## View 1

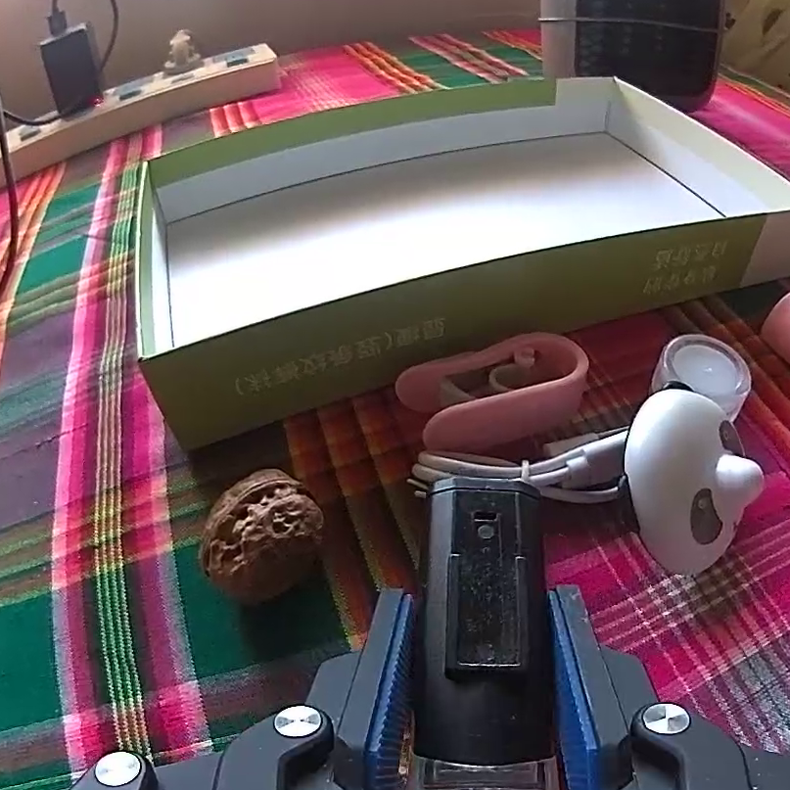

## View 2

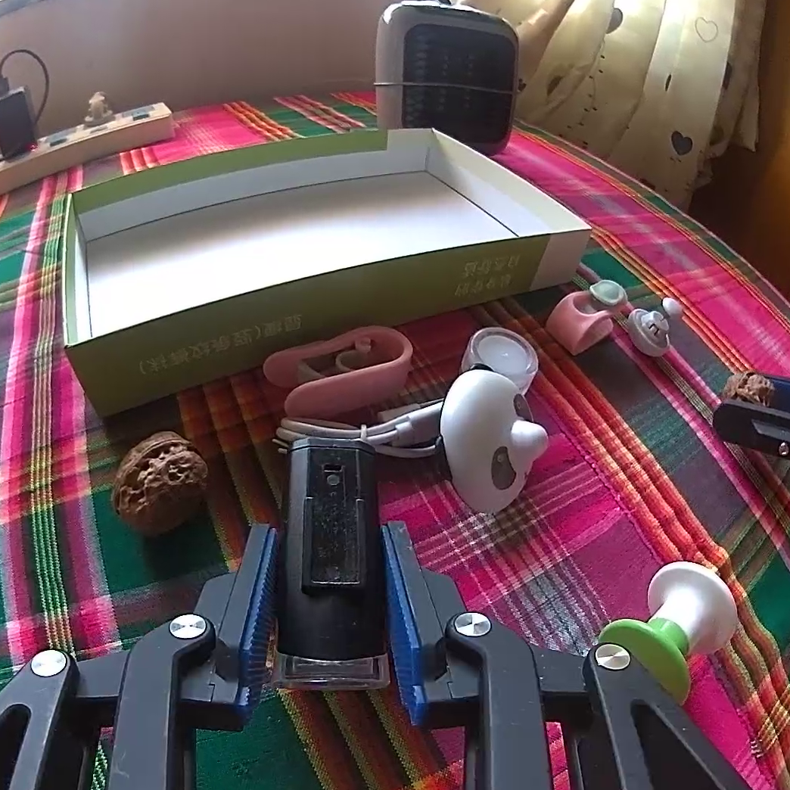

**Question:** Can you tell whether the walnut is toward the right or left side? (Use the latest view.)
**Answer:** left

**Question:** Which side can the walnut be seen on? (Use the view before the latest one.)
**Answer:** left

